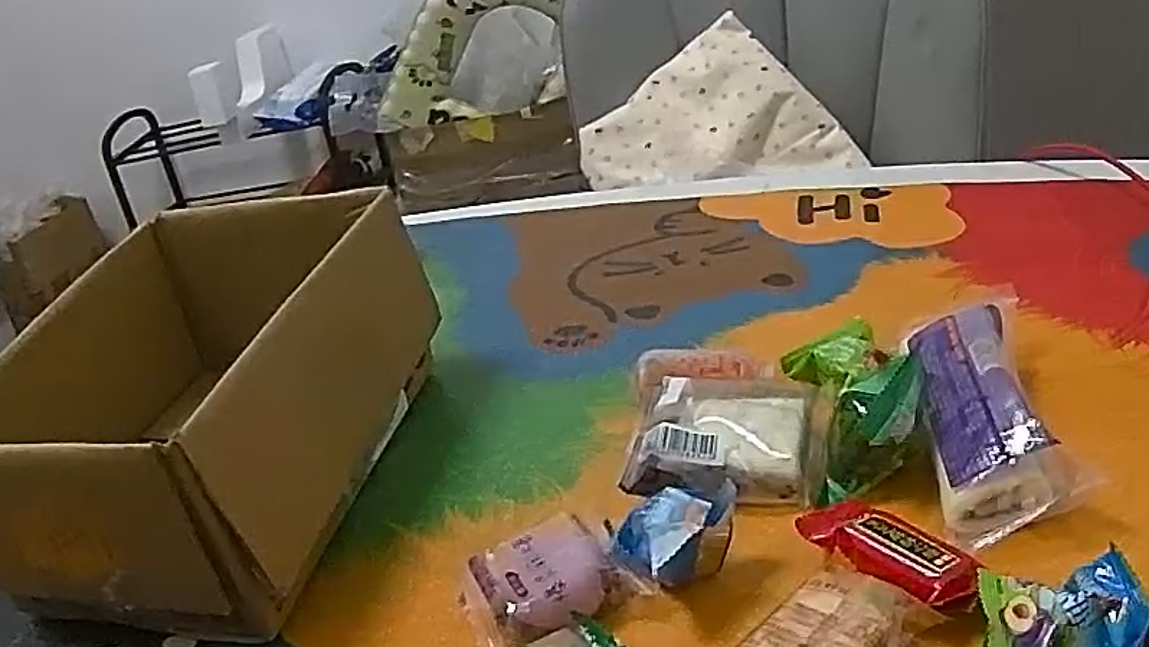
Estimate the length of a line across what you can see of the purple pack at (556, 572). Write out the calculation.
Physical span ≈ 5.3 cm
Opposite edges: (471, 611), (605, 551)
Apparent span = √((605 − 471)² + (611 − 551)²) = 147 px
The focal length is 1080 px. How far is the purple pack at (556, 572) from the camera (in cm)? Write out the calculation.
Depth = focal length × physical span / apparent span = 1080 × 5.3 / 147 = 38.9 cm
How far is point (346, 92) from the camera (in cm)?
189.5
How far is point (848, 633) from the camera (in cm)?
32.8
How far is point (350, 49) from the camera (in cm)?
211.4
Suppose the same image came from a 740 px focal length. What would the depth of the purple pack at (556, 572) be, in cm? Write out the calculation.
Depth = focal length × physical span / apparent span = 740 × 5.3 / 147 = 26.7 cm
